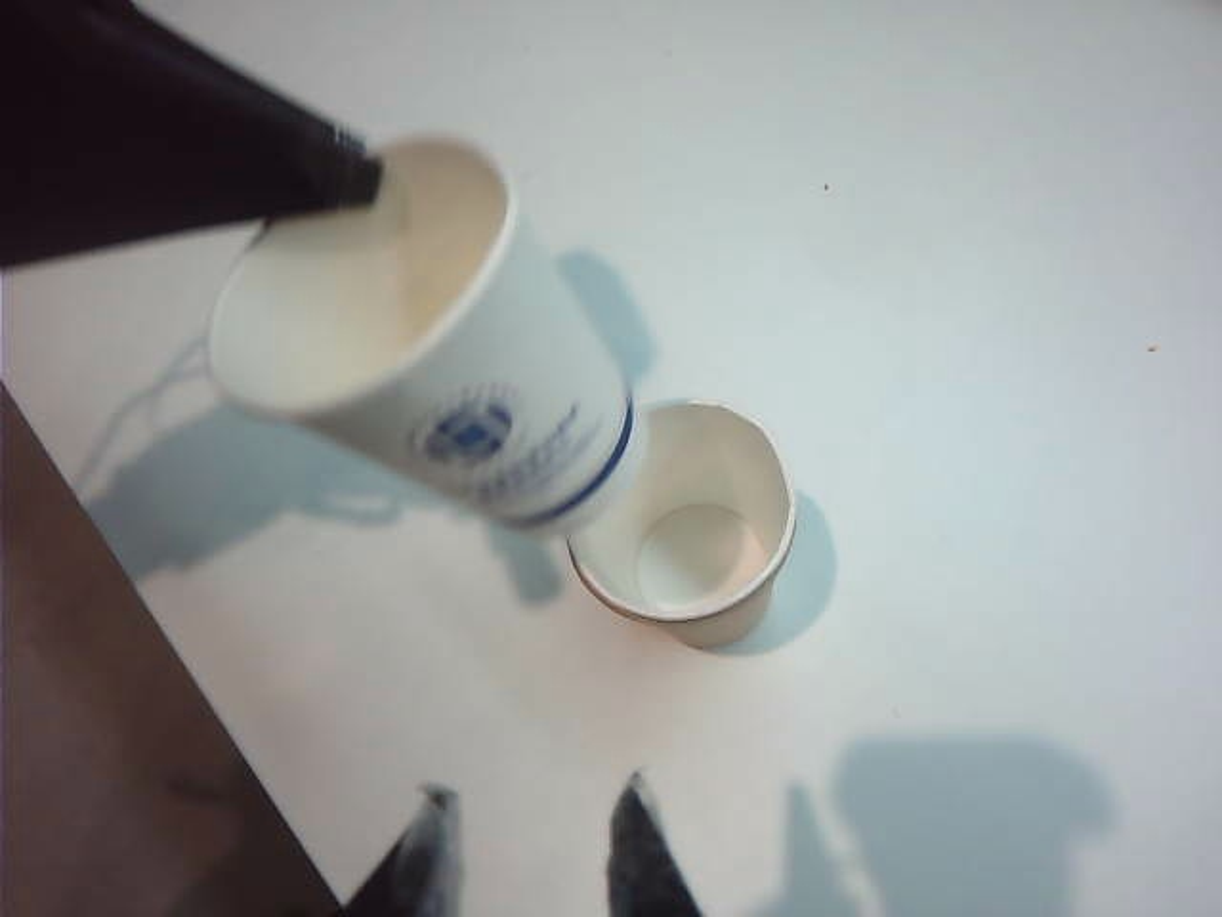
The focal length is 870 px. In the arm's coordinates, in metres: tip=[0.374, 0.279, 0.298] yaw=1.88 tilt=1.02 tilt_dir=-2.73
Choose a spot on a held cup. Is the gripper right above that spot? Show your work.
Held cup: at (430, 354)
Where the gripper would land: (719, 861)
Offset right in the picture ≈ -0.031 m
Offset up in the picture ≈ 0.076 m
Picture right, in the arm's axes = (cos(yaw), sin(yaw)) = (cos(1.88), sin(1.88)) = (-0.304, 0.953)
Picture up, in the arm's axes = (-sin(yaw), cos(yaw)) = (-0.953, -0.304)
Move = offset right × picture right + offset up × picture up = -0.031 × (-0.304, 0.953) + 0.076 × (-0.953, -0.304) = (-0.063, -0.053) m
Goal = tip + move = (0.374, 0.279) + (-0.063, -0.053) = (0.311, 0.226) m
Length of the move = √((-0.063)² + (-0.053)²) = 0.082 m
Lined up (within 0.02 m)? 0.082 ≥ 0.02, so no
